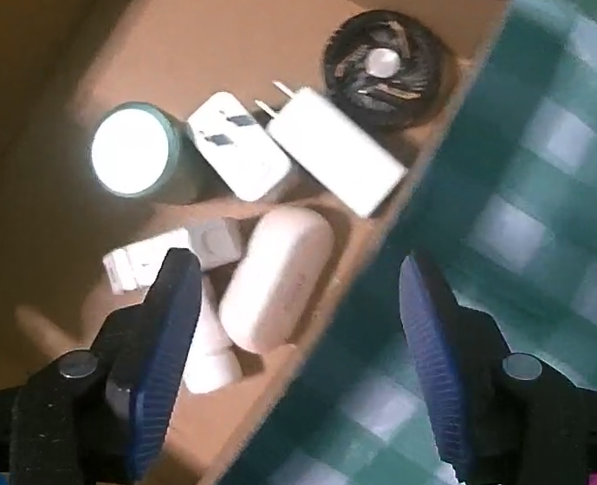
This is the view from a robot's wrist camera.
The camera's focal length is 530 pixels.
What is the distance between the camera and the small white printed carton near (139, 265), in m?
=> about 0.239 m
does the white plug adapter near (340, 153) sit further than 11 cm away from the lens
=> yep
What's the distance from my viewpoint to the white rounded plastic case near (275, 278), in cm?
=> about 24.5 cm
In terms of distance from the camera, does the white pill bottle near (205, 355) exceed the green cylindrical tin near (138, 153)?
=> yep
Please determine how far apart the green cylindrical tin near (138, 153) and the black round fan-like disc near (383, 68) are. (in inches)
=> about 4.7 in
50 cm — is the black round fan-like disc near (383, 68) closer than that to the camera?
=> yep
